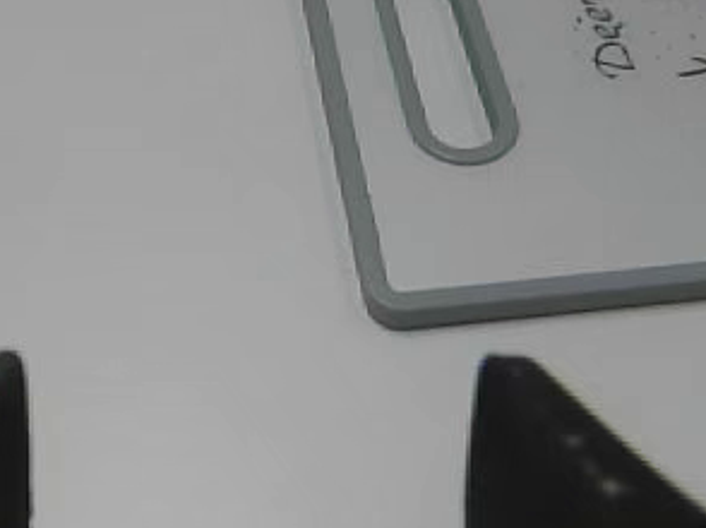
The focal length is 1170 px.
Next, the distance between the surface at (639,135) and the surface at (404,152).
My estimate is 8.3 cm.
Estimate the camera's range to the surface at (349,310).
Its depth is about 39.2 cm.
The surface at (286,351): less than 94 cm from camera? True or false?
True
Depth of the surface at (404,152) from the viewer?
About 42.0 cm.
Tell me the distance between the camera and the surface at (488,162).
Maybe 41.9 cm.
